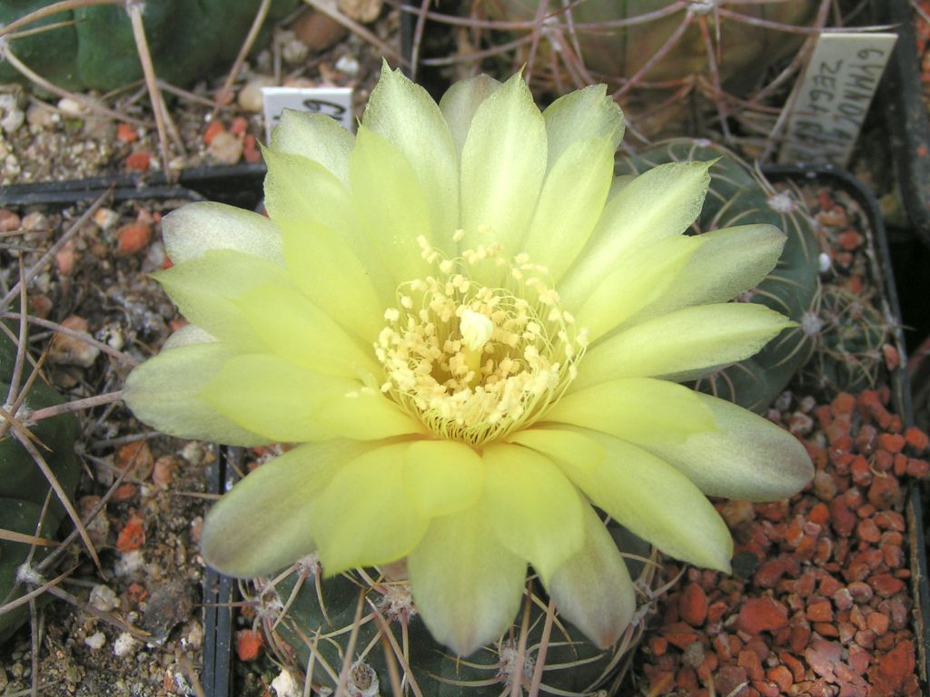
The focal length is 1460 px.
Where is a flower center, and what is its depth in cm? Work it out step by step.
Position in the image: (477, 346)
Endpoints: (379, 358), (585, 333)
Span in pixels = √((585 - 379)² + (358 - 333)²) = 208 px
Physical span ≈ 2.0 cm
Distance = focal length · physical span / span in pixels = 1460 · 2.0 / 208 = 14.0 cm
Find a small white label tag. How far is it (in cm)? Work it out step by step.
Position in the image: (835, 97)
Endpoints: (801, 161), (866, 34)
Span in pixels = √((866 - 801)² + (161 - 34)²) = 143 px
Physical span ≈ 1.9 cm
Distance = focal length · physical span / span in pixels = 1460 · 1.9 / 143 = 19.4 cm
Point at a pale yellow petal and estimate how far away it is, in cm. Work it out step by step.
Position in the image: (301, 403)
Endpoints: (179, 349), (420, 426)
Span in pixels = √((420 - 179)² + (426 - 349)²) = 253 px
Physical span ≈ 2.1 cm
Distance = focal length · physical span / span in pixels = 1460 · 2.1 / 253 = 12.1 cm
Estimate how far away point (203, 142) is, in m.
0.198
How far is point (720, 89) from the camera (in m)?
0.196
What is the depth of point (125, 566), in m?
0.164
